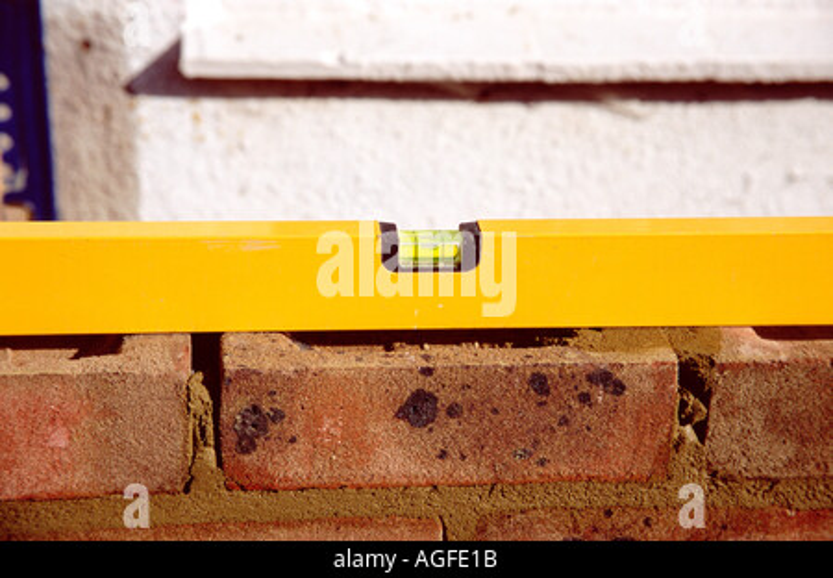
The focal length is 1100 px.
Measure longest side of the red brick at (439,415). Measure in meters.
0.215
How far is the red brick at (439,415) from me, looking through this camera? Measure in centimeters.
52.3
